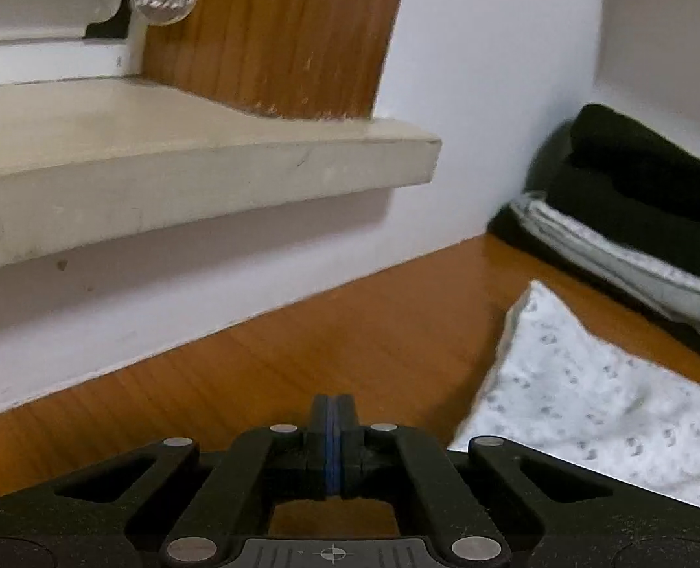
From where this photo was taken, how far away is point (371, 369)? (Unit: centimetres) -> 25.7 centimetres.
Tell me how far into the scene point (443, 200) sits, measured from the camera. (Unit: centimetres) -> 39.9 centimetres.
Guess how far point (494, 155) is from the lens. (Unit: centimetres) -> 44.4 centimetres.
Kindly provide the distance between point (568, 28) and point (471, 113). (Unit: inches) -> 9.6 inches.
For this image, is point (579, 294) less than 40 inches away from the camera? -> Yes.
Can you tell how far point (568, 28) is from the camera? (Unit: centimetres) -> 46.8 centimetres.
